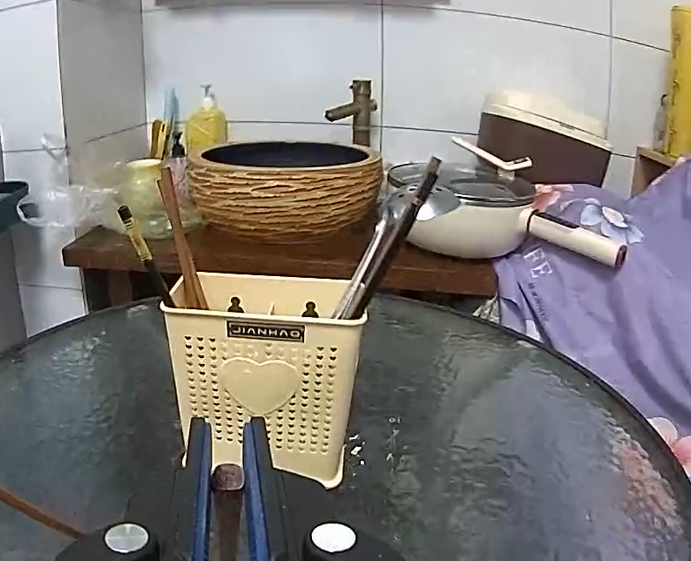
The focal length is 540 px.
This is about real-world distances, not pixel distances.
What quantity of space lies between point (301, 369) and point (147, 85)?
1.146m

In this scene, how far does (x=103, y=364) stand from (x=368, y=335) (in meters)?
0.329

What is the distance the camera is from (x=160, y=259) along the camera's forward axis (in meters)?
0.919

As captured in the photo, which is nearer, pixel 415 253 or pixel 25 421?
pixel 25 421

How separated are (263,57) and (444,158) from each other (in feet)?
1.672

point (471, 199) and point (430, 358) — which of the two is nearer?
point (430, 358)

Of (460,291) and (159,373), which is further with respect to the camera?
(460,291)

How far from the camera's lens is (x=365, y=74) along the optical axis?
1238 millimetres

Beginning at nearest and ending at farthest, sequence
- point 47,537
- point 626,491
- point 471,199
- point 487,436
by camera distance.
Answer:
point 47,537, point 626,491, point 487,436, point 471,199

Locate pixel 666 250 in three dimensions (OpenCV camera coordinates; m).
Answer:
(0.603, -0.057, 0.865)

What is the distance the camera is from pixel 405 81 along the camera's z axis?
1.242 m

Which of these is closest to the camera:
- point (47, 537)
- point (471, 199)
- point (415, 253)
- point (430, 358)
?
point (47, 537)

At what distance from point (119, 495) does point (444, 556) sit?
0.264 metres

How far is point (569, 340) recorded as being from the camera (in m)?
0.828

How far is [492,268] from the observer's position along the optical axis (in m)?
0.935

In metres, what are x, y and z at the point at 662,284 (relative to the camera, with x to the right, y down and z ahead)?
(0.537, 0.003, 0.784)

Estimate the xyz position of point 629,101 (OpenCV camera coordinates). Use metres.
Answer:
(0.777, -0.460, 1.225)

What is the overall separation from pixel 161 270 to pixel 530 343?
25.06 inches

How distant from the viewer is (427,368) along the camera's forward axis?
2.026ft

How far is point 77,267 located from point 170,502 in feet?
3.467

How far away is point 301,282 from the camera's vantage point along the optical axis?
427 mm

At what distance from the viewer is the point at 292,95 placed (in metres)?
1.260

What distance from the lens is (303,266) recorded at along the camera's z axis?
0.909 m
